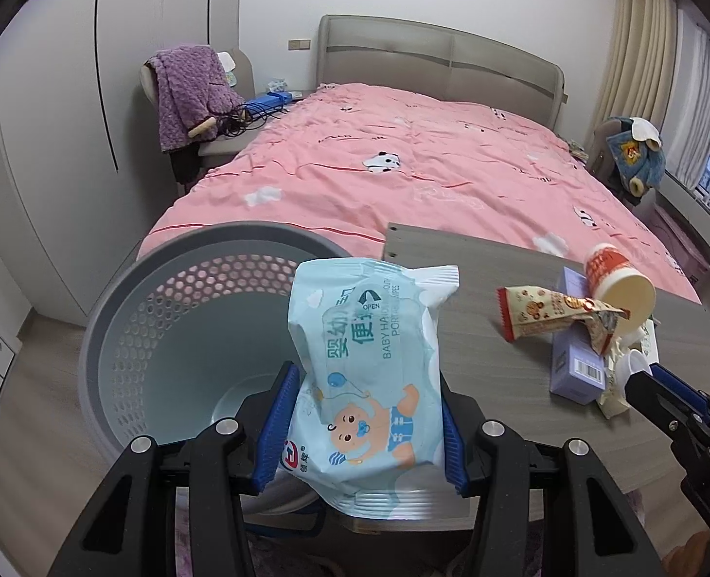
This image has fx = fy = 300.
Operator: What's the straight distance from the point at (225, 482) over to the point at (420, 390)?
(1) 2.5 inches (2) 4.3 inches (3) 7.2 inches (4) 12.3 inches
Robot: 1
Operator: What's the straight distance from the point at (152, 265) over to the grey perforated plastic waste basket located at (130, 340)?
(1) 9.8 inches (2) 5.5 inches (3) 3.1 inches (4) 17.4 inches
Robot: 3
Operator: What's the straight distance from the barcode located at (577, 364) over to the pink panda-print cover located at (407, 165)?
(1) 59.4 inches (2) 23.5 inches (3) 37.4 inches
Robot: 2
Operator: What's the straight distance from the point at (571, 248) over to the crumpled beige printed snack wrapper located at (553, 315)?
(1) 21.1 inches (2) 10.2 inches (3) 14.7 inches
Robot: 3
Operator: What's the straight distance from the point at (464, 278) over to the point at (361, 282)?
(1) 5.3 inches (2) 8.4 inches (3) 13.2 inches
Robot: 2
